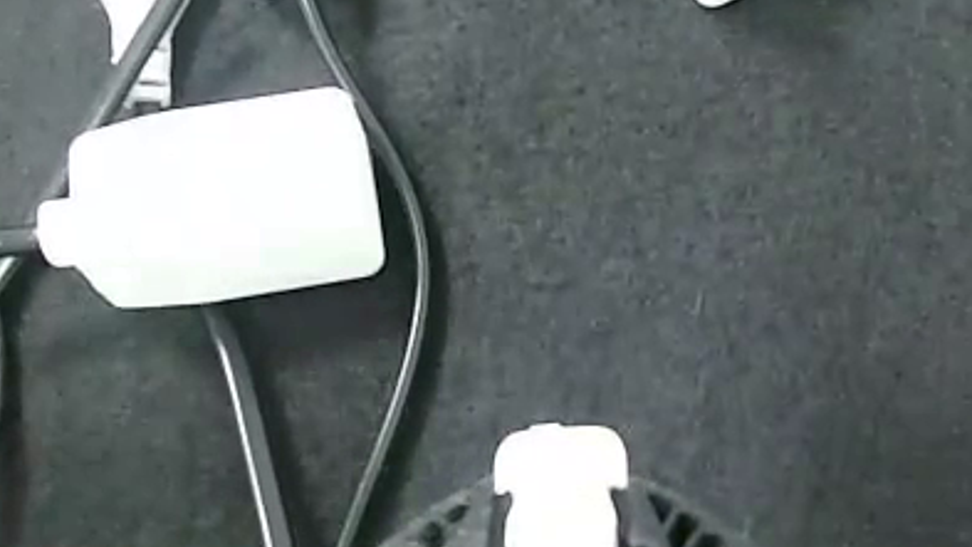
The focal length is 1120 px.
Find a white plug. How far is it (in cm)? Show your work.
Position in the image: (560, 483)
Endpoints: (506, 546), (617, 535)
Size in pixels = √((617 − 506)² + (546 − 535)²) = 112 px
Physical size ≈ 1.2 cm
Distance = focal length × physical size ÷ size in pixels = 1120 × 1.2 ÷ 112 = 12.0 cm
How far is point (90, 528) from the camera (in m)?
0.201
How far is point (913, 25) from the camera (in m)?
0.205
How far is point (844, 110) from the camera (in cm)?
20.2
